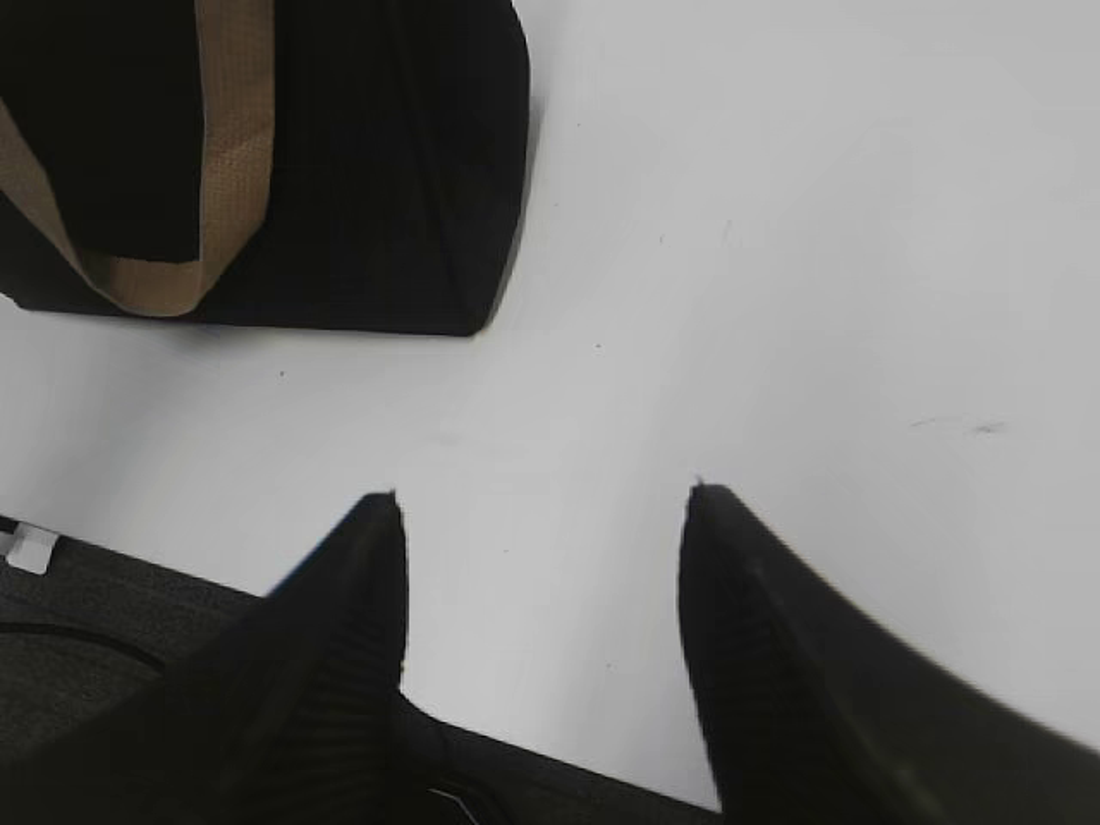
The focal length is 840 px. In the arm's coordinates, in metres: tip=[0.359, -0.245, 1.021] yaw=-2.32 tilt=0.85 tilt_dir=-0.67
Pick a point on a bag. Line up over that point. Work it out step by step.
Bag: at (361, 171)
Going straight down, the gripper lands at: (593, 690)
Gap right in the picture ≈ -0.079 m
Gap up in the picture ≈ 0.183 m
Picture right, in the arm's axes = (cos(yaw), sin(yaw)) = (cos(-2.32), sin(-2.32)) = (-0.681, -0.732)
Picture up, in the arm's axes = (-sin(yaw), cos(yaw)) = (0.732, -0.681)
Move = gap right × picture right + gap up × picture up = -0.079 × (-0.681, -0.732) + 0.183 × (0.732, -0.681) = (0.188, -0.067) m
Target = tip + move = (0.359, -0.245) + (0.188, -0.067) = (0.547, -0.312) m
Distance to move = √(0.188² + (-0.067)²) = 0.200 m
Lined up to begin with (within 0.02 m)? 0.200 ≥ 0.02, so no
